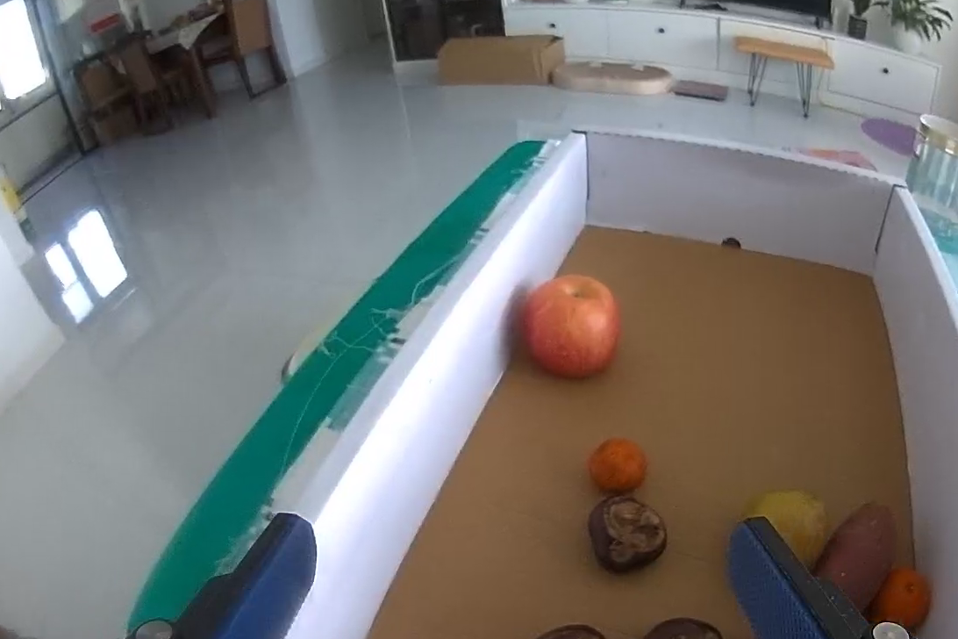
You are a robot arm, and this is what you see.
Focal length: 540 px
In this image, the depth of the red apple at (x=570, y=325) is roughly three hundred thirty-six millimetres.
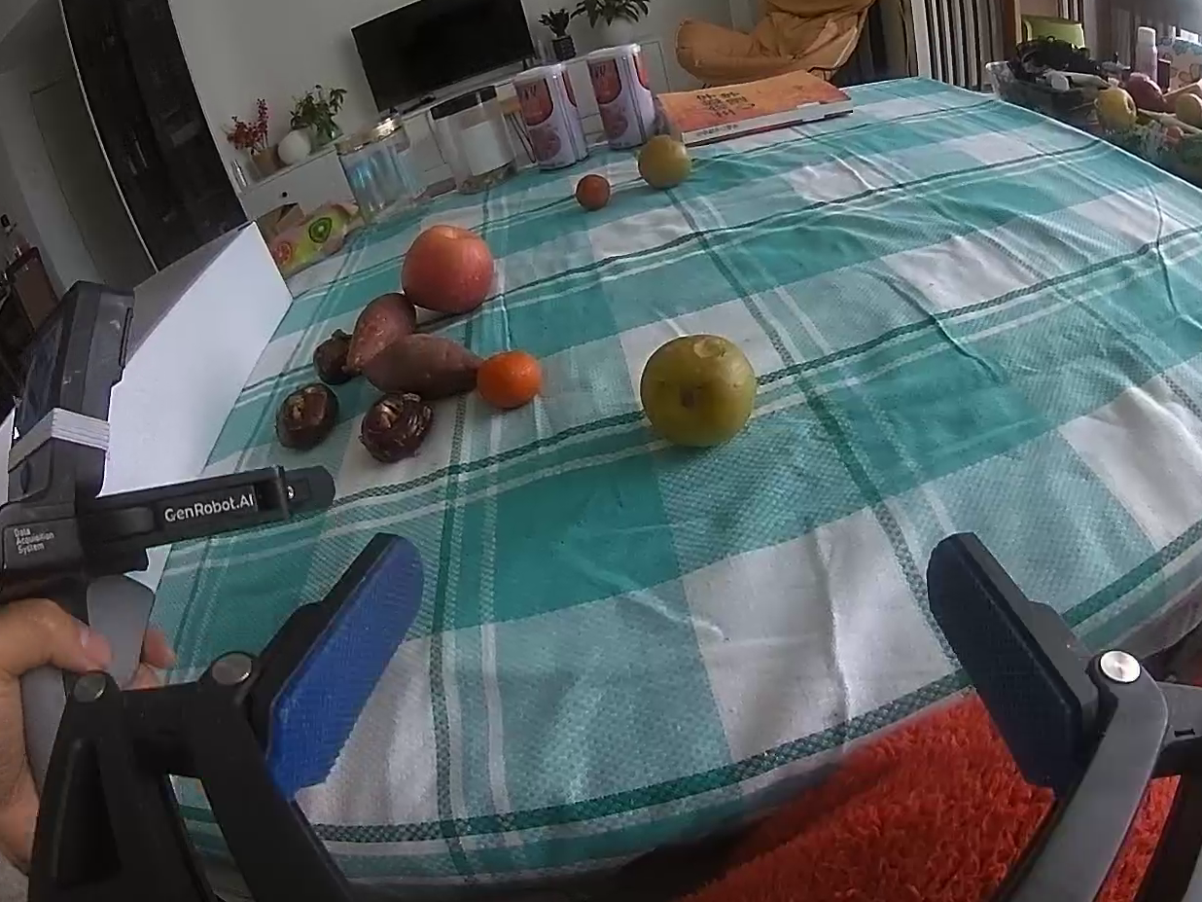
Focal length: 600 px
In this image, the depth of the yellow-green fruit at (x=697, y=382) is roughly two hundred forty-one millimetres.
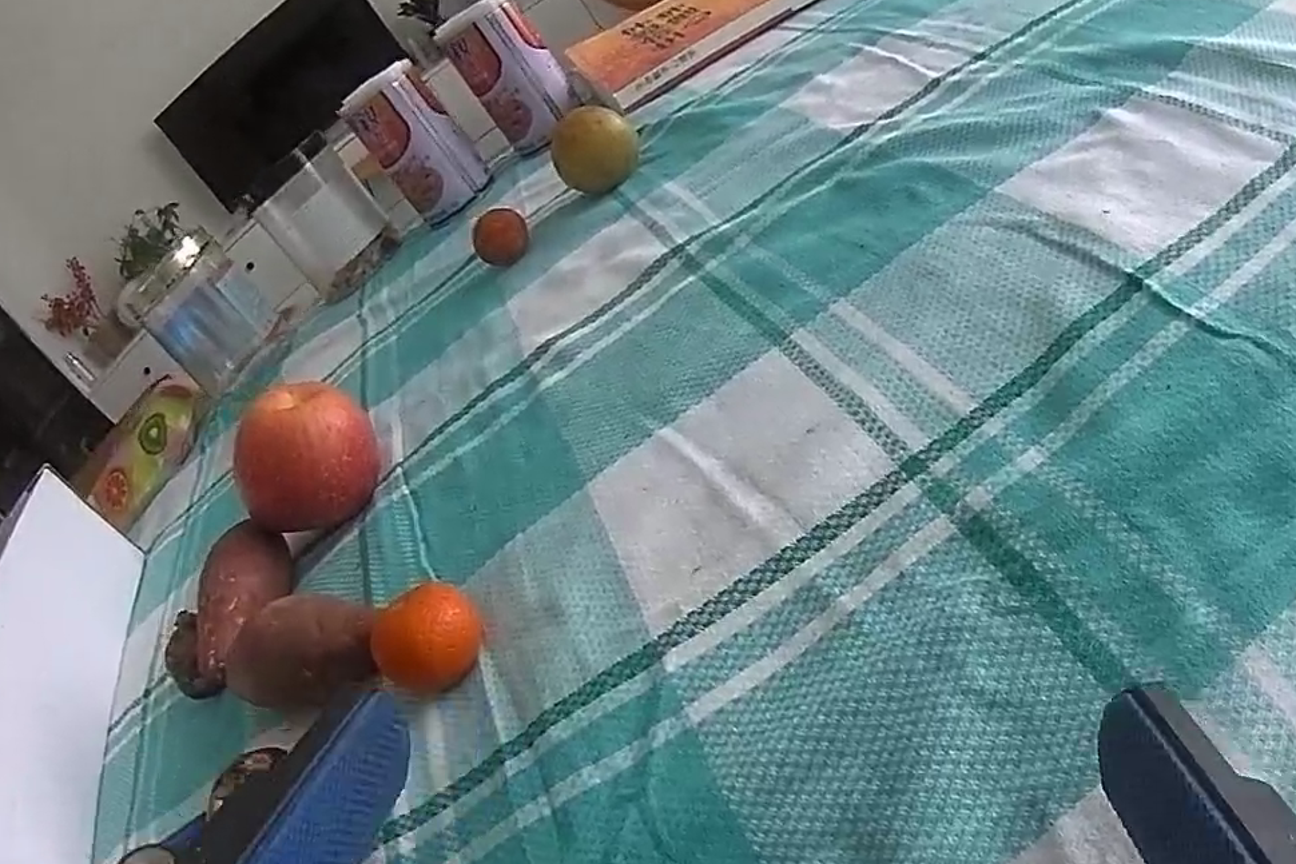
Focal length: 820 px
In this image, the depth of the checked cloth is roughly one hundred seventy-two millimetres.
